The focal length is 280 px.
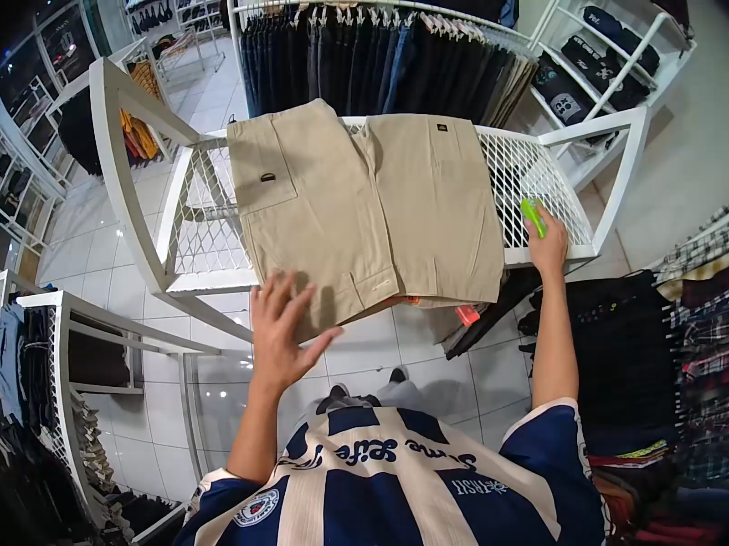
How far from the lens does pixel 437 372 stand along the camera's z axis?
1427 millimetres

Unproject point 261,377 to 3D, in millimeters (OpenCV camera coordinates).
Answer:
(-146, 147, 357)

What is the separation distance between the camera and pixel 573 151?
127.6 cm

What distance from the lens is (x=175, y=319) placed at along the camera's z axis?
138.0 centimetres

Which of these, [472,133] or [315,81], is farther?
[315,81]

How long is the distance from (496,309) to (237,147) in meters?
0.78

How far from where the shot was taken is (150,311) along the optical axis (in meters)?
1.41

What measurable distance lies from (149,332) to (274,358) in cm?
153.7

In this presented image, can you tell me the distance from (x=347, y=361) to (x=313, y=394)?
0.26m

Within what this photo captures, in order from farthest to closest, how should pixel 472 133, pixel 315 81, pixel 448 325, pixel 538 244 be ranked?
pixel 315 81, pixel 448 325, pixel 472 133, pixel 538 244

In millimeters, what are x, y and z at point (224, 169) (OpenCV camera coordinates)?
(-294, -213, 506)

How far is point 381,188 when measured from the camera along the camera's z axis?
0.50 metres

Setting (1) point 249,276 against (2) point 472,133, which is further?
(2) point 472,133

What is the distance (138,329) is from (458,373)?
1.94 m

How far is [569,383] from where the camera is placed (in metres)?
0.33

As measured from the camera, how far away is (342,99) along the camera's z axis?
1169mm

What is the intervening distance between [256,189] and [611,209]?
77.4 cm

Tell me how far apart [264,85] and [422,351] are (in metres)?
1.57

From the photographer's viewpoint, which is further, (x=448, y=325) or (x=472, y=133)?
(x=448, y=325)

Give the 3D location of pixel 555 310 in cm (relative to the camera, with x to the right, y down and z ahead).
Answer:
(31.8, 6.4, 38.8)

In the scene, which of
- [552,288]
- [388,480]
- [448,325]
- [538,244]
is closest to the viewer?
[388,480]

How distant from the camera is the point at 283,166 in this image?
1.644ft

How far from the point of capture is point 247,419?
0.35 m
